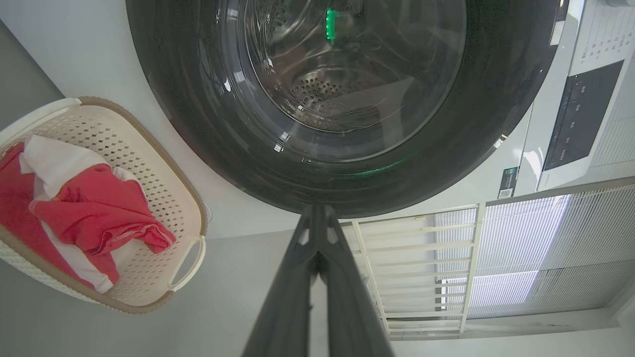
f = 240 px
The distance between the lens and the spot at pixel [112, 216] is 35.1 centimetres.
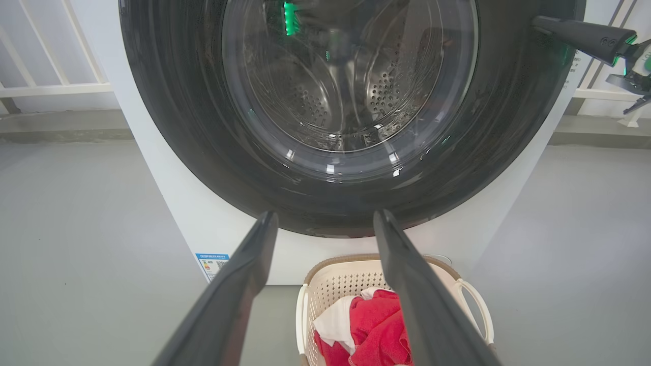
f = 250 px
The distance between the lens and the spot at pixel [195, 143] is 31.6 centimetres.
